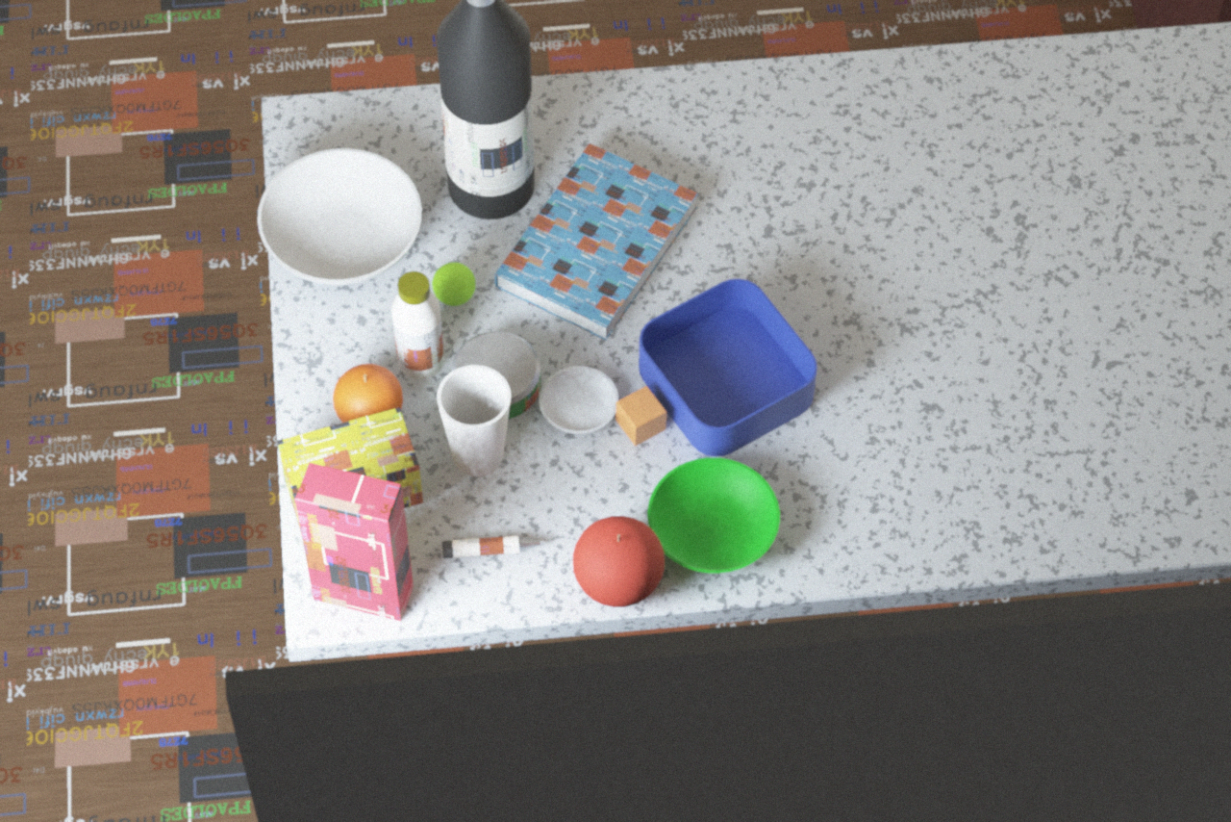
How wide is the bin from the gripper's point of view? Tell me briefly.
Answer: Maybe 0.15 m.
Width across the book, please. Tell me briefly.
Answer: 0.13 m
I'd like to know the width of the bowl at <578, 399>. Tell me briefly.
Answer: Maybe 0.07 m.
